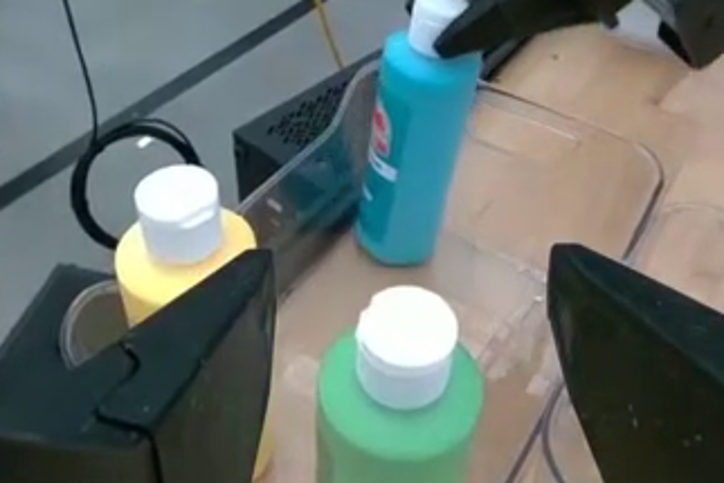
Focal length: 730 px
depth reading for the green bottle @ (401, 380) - 19 centimeters
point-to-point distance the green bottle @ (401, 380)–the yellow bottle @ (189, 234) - 8 centimeters
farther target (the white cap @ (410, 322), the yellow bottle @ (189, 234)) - The yellow bottle
